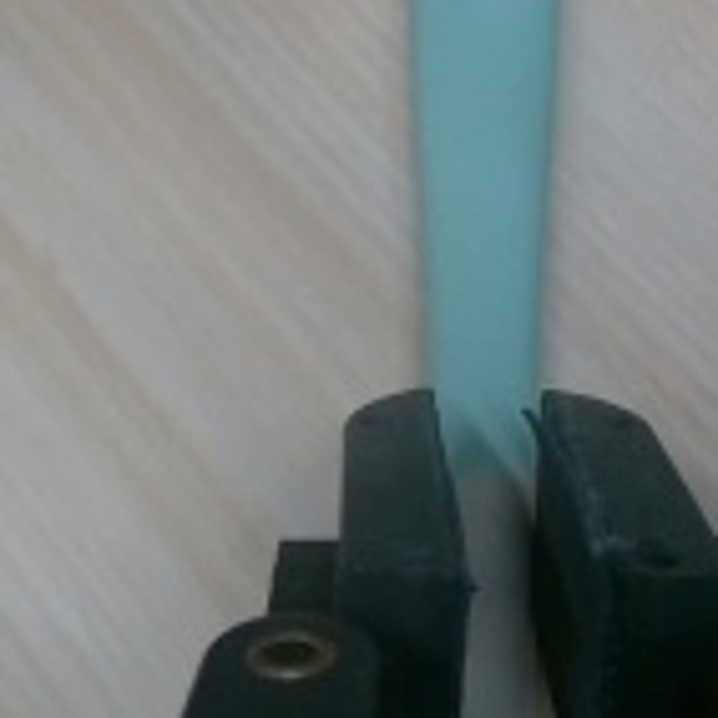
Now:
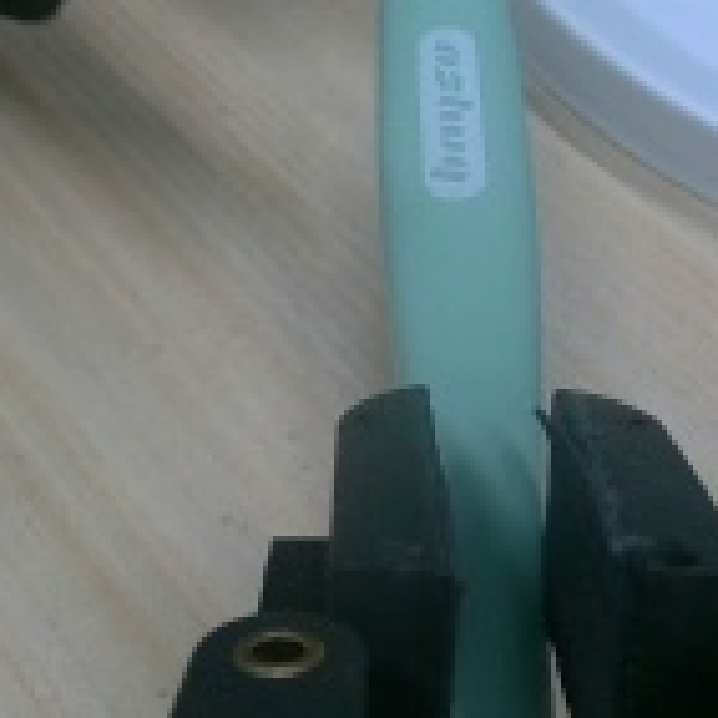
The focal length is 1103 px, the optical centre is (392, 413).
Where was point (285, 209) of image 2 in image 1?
[707, 425]
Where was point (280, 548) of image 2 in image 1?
on the gripper
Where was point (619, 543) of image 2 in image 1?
on the gripper
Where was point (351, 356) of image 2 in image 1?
out of view
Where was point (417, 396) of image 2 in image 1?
on the gripper
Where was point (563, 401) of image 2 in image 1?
on the gripper
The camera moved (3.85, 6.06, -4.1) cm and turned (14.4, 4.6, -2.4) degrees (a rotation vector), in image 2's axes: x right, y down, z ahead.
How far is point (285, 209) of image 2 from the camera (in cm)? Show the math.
Same point in image 1: (707, 425)
Lens distortion: small
With the camera's turn undone = (707, 425) rotated by (-14.4, -4.6, 2.4) degrees = (616, 718)
Parallax in y = 718 - 209 = 509 px
Pixels from centre = 718 - 413 = 305 px
Depth = (focal length * move down - pixels from centre * move ahead) / parallax = (1103 * 6.06 - 305 * (-4.1)) / 509 = (6684.18 - (-1250.5)) / 509 = 7934.68 / 509 = 15.6 cm
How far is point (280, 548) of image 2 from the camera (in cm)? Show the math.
Same point in image 1: it moves with the camera, so can't triangulate
Depth by eye ≈ 8.9 cm
